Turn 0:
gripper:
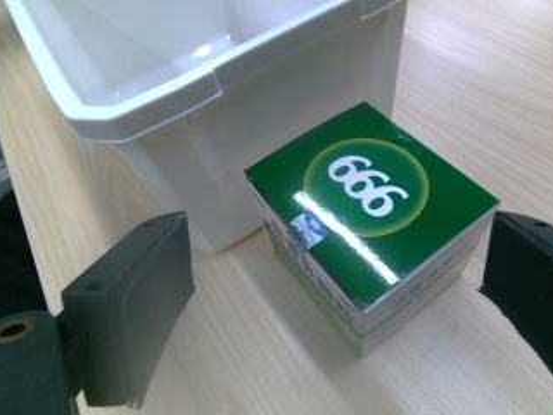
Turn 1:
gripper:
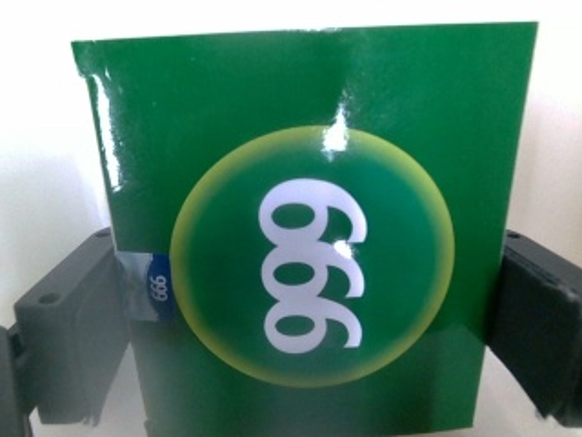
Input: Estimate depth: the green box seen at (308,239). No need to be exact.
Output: approximately 0.07 m
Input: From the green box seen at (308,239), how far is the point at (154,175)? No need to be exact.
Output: approximately 0.03 m
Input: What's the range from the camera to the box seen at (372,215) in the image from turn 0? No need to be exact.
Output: approximately 0.15 m
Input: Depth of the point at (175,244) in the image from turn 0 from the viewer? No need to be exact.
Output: approximately 0.09 m
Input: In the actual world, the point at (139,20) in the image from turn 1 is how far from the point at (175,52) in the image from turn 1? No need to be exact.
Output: approximately 0.10 m
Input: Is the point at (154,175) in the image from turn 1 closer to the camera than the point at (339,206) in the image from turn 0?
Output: yes
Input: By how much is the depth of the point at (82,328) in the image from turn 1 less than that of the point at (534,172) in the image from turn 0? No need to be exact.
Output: 0.17 m
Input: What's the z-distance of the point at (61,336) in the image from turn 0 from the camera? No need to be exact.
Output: approximately 0.07 m
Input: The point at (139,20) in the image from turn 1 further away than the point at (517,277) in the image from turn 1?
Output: yes
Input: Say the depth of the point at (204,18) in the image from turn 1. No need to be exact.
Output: approximately 0.14 m
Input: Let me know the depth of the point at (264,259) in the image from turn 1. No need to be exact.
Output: approximately 0.07 m
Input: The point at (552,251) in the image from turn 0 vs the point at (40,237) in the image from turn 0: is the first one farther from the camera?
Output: no
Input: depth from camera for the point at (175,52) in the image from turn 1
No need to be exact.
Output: approximately 0.06 m
